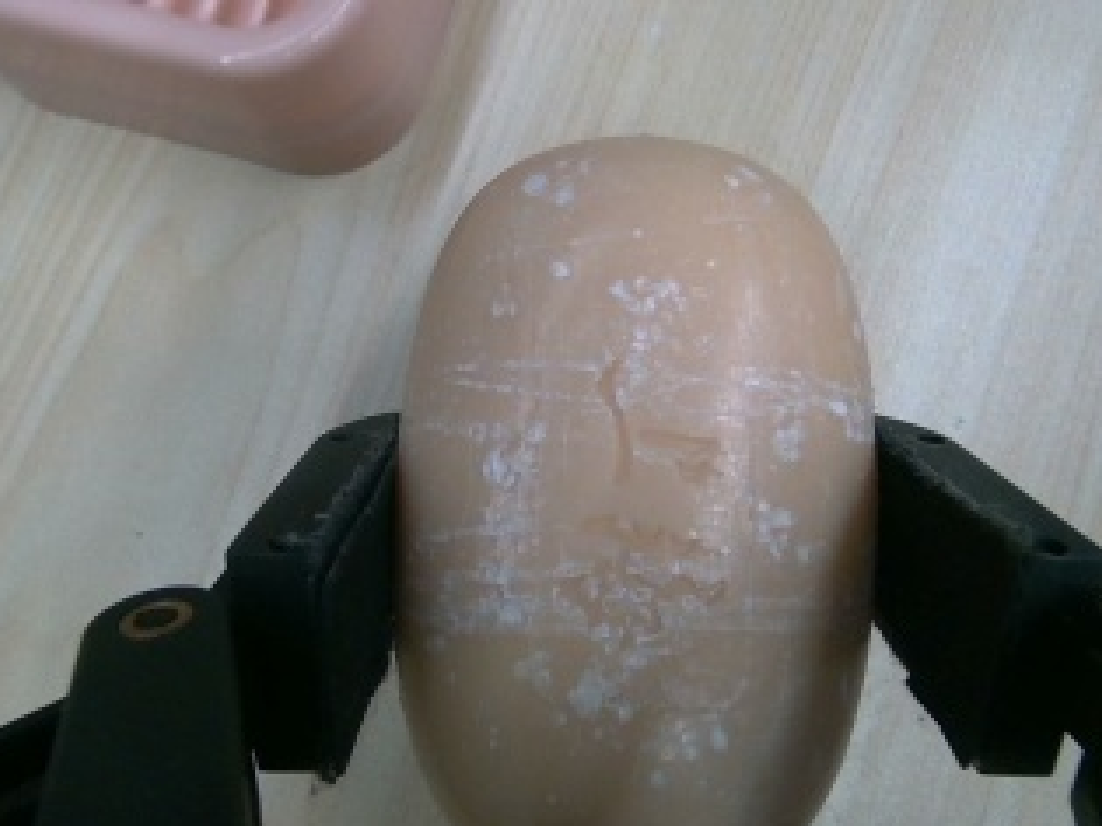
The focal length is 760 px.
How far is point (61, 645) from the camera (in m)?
0.135
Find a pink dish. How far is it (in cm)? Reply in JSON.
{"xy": [278, 82], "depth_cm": 11.1}
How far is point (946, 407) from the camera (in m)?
0.137
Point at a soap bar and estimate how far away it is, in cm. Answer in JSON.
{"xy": [638, 421], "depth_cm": 7.4}
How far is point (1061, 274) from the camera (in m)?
0.139
